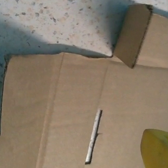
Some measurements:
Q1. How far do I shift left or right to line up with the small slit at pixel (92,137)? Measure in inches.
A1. Right: 1.2 in.

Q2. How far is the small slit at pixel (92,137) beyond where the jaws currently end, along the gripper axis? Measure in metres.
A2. 0.077 m.

